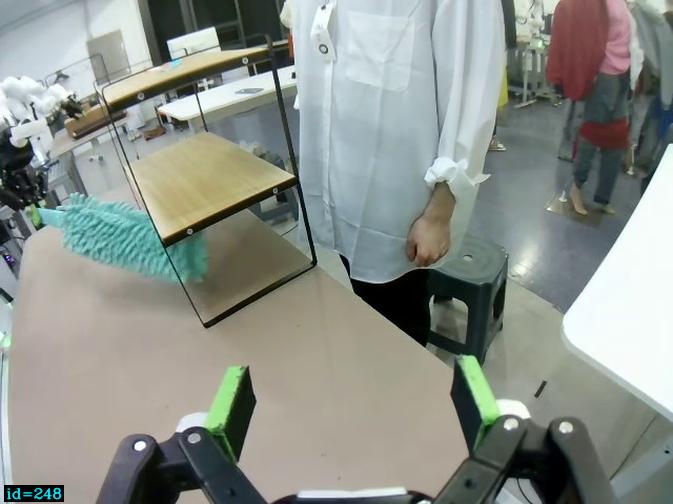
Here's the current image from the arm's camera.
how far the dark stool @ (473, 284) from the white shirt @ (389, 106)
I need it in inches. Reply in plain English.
Taking depth into account, the dark stool @ (473, 284) and the white shirt @ (389, 106) are 28.7 inches apart.

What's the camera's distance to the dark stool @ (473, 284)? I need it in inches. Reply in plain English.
The depth at the dark stool @ (473, 284) is 45.3 inches.

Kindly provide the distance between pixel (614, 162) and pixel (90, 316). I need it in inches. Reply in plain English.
Pixel (614, 162) and pixel (90, 316) sit about 101.8 inches from each other.

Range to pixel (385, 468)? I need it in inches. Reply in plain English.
Along the camera's viewing axis, pixel (385, 468) is 13.6 inches out.

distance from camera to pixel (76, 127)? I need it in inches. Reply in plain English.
From the viewpoint of this photo, pixel (76, 127) is 73.0 inches away.

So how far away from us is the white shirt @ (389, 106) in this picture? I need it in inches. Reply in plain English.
In camera coordinates, the white shirt @ (389, 106) has a depth of 23.7 inches.

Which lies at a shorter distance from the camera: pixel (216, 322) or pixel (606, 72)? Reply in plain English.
When pixel (216, 322) and pixel (606, 72) are compared by distance to the camera, the closer is pixel (216, 322).

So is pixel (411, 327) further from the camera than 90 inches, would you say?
No

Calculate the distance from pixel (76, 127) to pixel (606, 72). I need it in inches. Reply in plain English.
The real-world distance between pixel (76, 127) and pixel (606, 72) is approximately 121.9 inches.

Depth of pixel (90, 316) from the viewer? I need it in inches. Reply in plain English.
In camera coordinates, pixel (90, 316) has a depth of 23.0 inches.

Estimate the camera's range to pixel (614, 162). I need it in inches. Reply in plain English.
Pixel (614, 162) has a depth from the camera of 72.1 inches.

